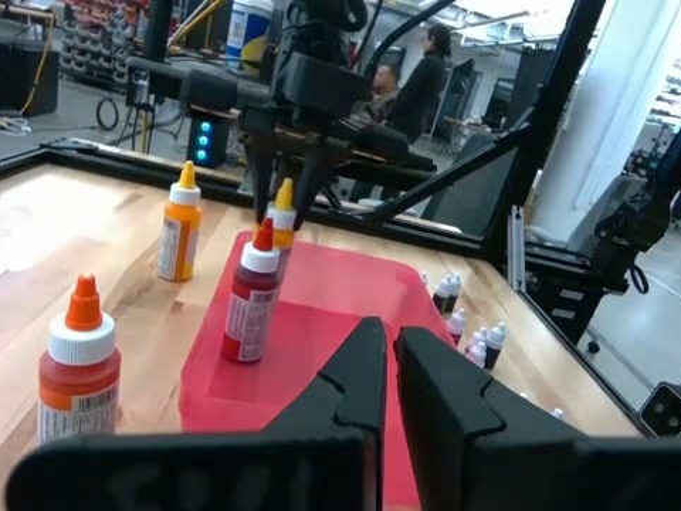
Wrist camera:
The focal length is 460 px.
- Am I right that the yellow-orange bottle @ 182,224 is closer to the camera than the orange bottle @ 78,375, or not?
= no
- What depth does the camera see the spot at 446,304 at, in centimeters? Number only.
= 57.8
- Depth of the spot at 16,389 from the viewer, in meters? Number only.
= 0.315
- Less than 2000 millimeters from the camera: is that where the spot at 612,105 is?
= no
